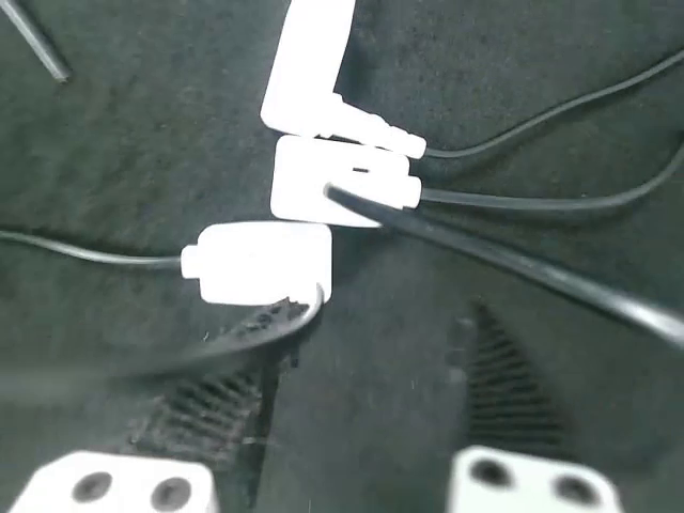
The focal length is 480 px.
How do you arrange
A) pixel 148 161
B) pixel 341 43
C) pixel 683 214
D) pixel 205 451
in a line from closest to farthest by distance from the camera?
1. pixel 205 451
2. pixel 341 43
3. pixel 148 161
4. pixel 683 214

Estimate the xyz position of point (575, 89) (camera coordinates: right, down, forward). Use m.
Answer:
(0.098, -0.065, 0.199)

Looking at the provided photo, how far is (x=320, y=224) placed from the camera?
0.615 feet

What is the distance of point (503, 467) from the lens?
0.077m

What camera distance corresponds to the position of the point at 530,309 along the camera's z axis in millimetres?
216

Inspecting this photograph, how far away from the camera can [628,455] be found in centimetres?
23.5

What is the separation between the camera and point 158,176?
190mm

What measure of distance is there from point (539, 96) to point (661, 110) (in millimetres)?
54

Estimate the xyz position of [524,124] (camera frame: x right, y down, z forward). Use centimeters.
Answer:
(7.6, -5.0, 19.7)

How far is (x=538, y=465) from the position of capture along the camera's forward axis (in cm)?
7.7

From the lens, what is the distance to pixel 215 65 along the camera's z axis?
0.605 ft

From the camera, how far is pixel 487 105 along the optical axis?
19.7 cm

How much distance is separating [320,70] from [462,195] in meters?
0.079

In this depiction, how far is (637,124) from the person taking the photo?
0.204m

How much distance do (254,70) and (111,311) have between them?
0.368 feet

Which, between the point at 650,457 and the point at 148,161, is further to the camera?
the point at 650,457

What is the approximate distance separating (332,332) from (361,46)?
0.117m

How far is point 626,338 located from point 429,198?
0.115m

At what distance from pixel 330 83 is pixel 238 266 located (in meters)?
0.074

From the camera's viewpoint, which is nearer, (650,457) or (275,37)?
(275,37)

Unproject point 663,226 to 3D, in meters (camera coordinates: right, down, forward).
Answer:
(0.144, -0.010, 0.214)

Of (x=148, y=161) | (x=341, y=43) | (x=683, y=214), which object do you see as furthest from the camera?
(x=683, y=214)

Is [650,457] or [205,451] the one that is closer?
[205,451]
